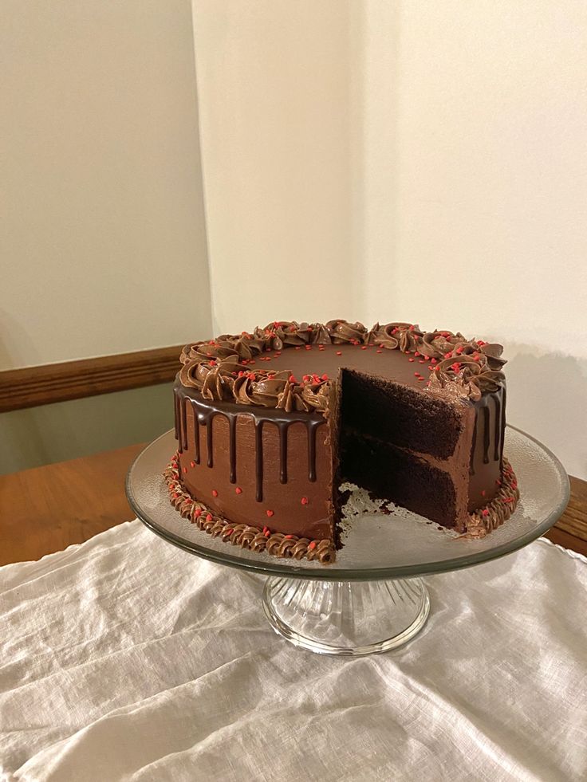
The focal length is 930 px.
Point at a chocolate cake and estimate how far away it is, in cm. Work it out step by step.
Location: (337, 432)
Opposite edges: (177, 439), (505, 422)
Size in pixels = sqrt((505 - 177)^2 + (439 - 422)^2) = 328 px
Actual size: about 22.8 cm
Distance from the camera = focal length * actual size / size in pixels = 930 * 22.8 / 328 = 64.6 cm
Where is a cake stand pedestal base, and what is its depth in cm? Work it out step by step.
Location: (346, 614)
Opposite edges: (265, 612), (427, 615)
Size in pixels = sqrt((427 - 265)^2 + (615 - 612)^2) = 162 px
Actual size: about 11.4 cm
Distance from the camera = focal length * actual size / size in pixels = 930 * 11.4 / 162 = 65.4 cm
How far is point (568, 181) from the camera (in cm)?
66.3
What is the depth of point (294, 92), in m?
0.89
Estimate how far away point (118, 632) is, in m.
0.64
